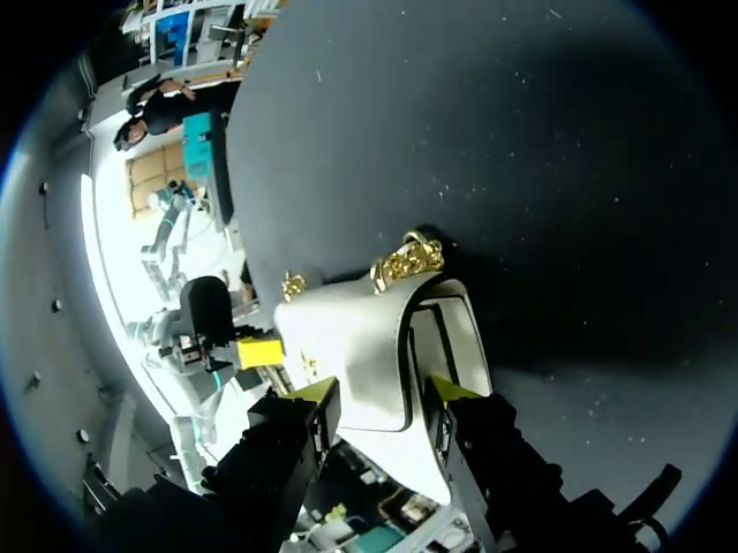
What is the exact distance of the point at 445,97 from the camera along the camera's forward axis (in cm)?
8.3

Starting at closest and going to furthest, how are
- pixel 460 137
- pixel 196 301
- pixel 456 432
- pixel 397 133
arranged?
pixel 456 432
pixel 460 137
pixel 397 133
pixel 196 301

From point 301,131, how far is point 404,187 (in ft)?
0.45

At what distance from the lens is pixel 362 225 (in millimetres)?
162

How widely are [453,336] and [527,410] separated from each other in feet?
0.22

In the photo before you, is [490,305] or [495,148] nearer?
[495,148]

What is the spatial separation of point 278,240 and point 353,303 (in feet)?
0.82

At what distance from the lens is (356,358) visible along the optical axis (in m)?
0.11

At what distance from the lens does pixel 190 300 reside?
0.706 ft

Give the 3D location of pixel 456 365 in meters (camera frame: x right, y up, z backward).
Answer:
(0.034, -0.037, -0.105)

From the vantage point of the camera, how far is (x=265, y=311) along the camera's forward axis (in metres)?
0.62

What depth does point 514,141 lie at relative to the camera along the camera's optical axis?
2.80 inches

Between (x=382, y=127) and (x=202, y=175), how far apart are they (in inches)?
60.74

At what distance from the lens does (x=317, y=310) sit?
14.6 cm

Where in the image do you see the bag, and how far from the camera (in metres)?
[359,335], 0.109 metres

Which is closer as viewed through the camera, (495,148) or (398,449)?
(495,148)

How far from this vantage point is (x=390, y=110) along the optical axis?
10.8 centimetres

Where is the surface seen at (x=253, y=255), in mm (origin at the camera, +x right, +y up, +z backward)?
(-307, 74, -522)
